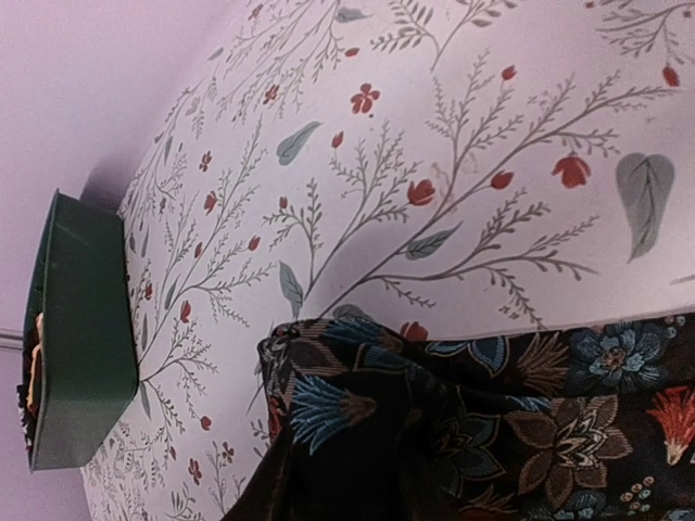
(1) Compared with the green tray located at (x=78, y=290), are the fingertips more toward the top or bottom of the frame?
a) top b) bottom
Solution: b
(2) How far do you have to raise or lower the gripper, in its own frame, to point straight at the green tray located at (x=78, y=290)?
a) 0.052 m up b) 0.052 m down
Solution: b
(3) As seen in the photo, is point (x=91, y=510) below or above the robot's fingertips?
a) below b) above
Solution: a
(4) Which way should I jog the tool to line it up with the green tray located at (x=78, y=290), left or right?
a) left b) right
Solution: a
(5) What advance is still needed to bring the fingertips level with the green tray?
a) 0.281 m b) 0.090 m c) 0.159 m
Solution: c
